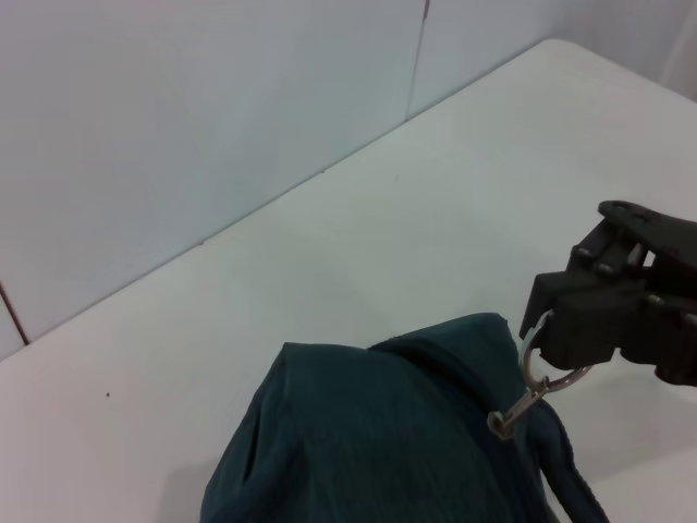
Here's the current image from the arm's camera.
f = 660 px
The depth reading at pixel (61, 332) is 447 mm.
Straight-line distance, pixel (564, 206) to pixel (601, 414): 200 mm.
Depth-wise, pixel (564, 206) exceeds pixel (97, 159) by 176 mm.
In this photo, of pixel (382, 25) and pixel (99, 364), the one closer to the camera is pixel (99, 364).
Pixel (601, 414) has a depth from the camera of 436 mm.
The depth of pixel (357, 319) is 470 mm.
